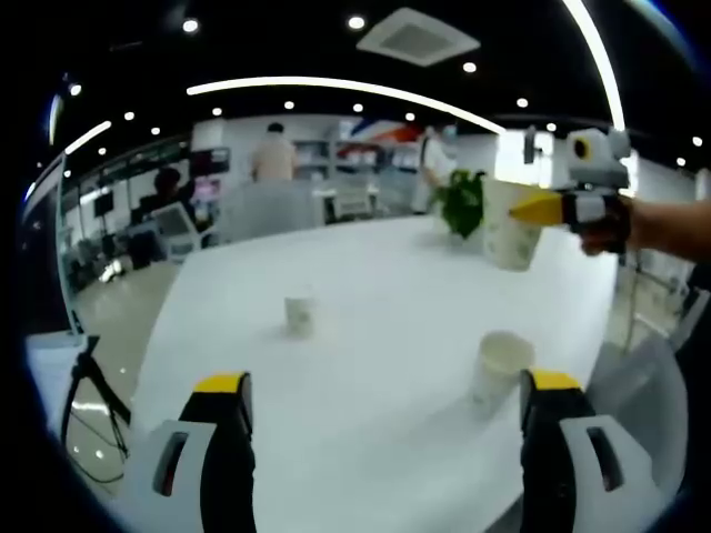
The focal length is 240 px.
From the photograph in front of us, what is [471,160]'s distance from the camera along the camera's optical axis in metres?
5.968

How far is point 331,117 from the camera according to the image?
14.830 ft

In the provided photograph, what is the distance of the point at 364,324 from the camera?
0.451 m

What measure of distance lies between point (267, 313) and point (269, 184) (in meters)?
0.821

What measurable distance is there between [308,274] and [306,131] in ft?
16.594

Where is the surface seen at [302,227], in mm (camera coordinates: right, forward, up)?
(-386, 1134, 233)

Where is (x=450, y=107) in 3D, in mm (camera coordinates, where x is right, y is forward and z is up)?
(1458, 3839, 3418)

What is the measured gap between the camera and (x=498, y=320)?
1.508ft

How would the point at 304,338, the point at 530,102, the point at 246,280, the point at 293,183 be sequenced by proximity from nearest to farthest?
the point at 304,338
the point at 246,280
the point at 293,183
the point at 530,102

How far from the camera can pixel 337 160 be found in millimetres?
4932

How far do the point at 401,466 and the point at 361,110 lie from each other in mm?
6218

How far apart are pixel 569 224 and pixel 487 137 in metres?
6.979

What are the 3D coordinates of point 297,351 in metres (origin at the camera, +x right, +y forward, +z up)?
(-0.140, 0.370, -0.132)

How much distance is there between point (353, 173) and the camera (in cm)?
522.2

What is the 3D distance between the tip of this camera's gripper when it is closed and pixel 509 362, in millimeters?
175

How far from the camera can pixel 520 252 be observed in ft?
0.632

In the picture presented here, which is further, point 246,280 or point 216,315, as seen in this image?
point 246,280

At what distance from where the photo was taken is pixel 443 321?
0.462m

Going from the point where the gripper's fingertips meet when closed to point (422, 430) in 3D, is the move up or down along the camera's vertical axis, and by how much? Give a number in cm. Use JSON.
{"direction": "down", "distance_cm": 14.4}

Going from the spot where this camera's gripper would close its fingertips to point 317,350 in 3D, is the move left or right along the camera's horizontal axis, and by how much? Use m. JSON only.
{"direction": "left", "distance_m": 0.103}

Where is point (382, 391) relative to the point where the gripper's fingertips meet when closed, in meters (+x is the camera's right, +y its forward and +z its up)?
(0.007, 0.179, -0.115)

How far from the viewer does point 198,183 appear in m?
2.073

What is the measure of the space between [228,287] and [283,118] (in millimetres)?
5096

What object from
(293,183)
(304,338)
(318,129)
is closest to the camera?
(304,338)

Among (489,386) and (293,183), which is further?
(293,183)

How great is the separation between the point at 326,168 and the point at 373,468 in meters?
5.478
